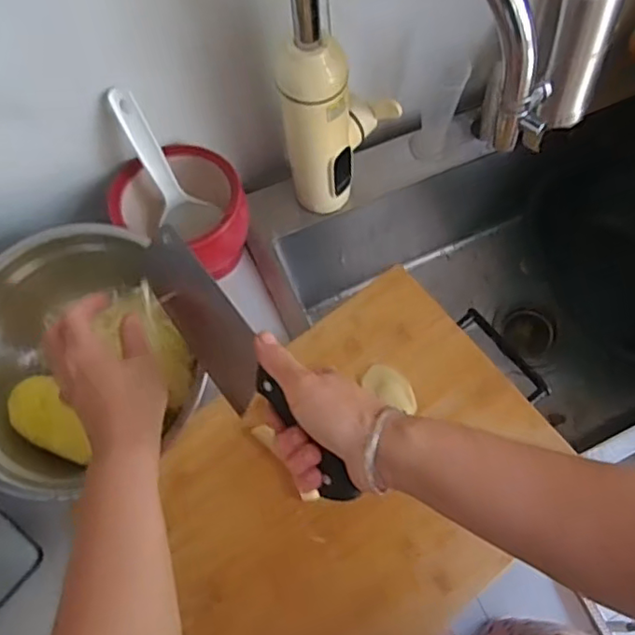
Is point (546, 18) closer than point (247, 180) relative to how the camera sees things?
Yes

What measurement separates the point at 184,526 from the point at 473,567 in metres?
0.267

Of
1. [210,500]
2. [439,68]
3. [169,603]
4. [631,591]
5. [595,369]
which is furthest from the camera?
[595,369]

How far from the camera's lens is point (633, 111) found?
2.679ft

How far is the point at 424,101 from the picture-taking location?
66.9 centimetres

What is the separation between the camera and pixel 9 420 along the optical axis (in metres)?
0.579

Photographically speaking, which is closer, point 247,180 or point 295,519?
point 295,519

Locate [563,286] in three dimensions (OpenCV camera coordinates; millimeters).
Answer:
(435, -53, 967)

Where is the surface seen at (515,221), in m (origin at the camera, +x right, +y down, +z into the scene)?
(0.297, -0.140, 0.829)

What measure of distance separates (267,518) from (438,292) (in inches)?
17.45

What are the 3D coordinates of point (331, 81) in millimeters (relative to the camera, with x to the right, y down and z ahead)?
(15, -198, 499)

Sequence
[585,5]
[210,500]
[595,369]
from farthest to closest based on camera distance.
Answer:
[595,369] → [210,500] → [585,5]

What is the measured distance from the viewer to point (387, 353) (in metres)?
0.586

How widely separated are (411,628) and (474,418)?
0.198 meters

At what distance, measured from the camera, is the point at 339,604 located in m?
0.502

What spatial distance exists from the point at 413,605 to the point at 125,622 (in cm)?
25.4

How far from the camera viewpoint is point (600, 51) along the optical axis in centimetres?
37.7

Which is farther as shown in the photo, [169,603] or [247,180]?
[247,180]

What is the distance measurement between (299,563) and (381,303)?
0.265 m

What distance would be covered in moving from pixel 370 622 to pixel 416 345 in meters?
0.262

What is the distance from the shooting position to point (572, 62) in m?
0.385

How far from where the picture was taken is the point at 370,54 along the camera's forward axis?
2.104 ft

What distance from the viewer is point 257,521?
21.19 inches
